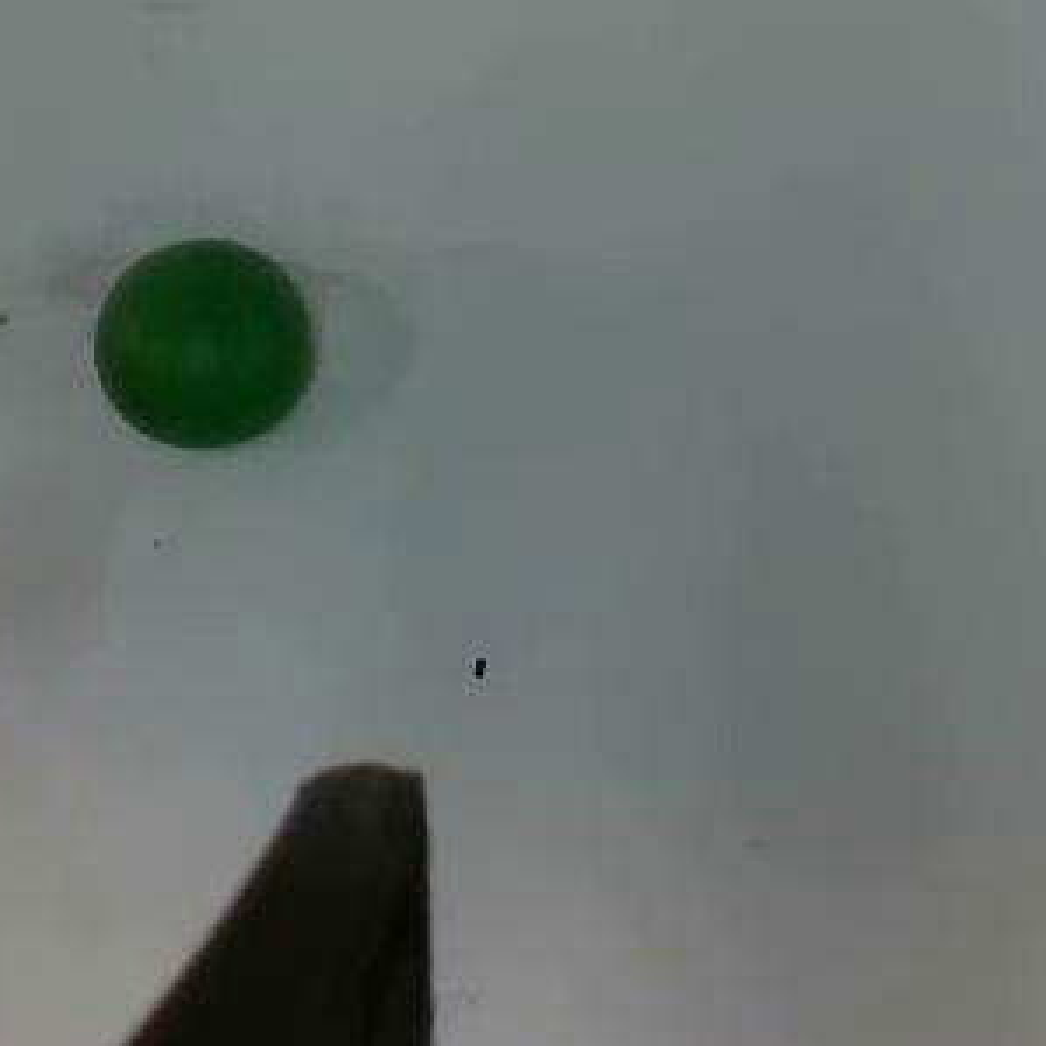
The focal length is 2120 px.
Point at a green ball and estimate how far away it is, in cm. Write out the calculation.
Location: (204, 327)
Endpoints: (96, 344), (313, 344)
Apparent size = 313 - 96 = 217 px
True size ≈ 4.3 cm
Distance = focal length · true size / apparent size = 2120 · 4.3 / 217 = 42.0 cm
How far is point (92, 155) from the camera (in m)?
0.482
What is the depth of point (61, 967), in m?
0.409
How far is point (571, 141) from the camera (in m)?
0.481
